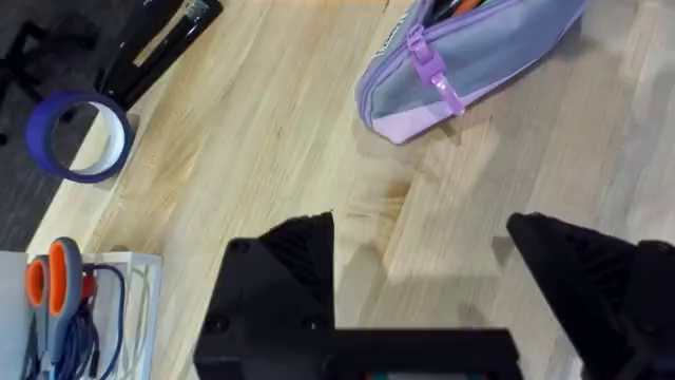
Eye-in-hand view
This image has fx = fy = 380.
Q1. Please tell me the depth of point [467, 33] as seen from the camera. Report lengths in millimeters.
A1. 261

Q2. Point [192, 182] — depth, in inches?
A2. 16.2

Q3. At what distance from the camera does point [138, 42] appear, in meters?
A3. 0.436

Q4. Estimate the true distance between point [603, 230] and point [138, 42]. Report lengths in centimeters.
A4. 48.9

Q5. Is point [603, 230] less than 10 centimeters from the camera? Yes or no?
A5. no

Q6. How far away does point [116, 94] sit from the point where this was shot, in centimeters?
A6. 45.6

